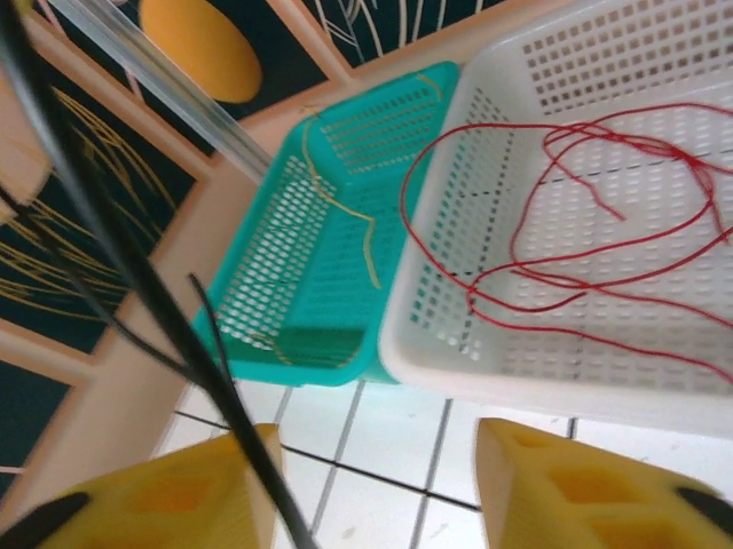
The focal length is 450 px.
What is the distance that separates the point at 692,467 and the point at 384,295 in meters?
0.216

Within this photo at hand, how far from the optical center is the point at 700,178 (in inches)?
13.36

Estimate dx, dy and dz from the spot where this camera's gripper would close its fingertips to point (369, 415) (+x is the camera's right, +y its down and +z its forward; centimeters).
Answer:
(0.1, 9.3, 32.7)

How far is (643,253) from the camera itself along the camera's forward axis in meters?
0.341

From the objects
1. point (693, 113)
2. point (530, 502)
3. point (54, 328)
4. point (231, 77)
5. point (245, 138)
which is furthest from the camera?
point (245, 138)

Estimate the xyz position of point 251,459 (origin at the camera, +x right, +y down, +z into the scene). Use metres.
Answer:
(-0.018, 0.029, 0.072)

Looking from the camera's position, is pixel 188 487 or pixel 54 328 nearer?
pixel 188 487

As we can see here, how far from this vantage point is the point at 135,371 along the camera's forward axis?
2.113 ft

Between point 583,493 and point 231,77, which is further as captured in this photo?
point 231,77

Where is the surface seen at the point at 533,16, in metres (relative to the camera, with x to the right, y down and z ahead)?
(0.164, -0.259, 0.441)

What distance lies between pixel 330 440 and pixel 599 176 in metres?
0.347

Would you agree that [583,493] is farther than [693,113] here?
No

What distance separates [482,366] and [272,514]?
0.295 metres

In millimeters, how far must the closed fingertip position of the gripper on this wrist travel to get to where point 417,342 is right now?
232

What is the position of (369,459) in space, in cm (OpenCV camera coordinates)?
(0.3, 15.8, 39.6)

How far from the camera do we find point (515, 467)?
0.229ft

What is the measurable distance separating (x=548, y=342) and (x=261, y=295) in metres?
0.329

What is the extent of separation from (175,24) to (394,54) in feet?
1.004

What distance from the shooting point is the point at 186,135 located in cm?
71.7

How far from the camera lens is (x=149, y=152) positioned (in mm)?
673

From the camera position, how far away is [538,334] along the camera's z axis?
14.11 inches

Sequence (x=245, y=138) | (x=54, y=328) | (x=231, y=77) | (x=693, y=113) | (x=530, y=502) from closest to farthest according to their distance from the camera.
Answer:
(x=530, y=502)
(x=693, y=113)
(x=54, y=328)
(x=231, y=77)
(x=245, y=138)

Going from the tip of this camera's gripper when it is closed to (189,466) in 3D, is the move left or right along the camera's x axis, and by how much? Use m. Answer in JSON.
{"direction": "left", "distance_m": 0.031}

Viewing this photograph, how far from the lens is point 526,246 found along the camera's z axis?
1.339ft

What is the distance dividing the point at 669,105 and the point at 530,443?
0.424 meters

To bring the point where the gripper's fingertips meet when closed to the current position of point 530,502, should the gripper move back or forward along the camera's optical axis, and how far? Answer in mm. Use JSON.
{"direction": "back", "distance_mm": 29}

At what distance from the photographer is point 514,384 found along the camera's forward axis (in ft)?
0.796
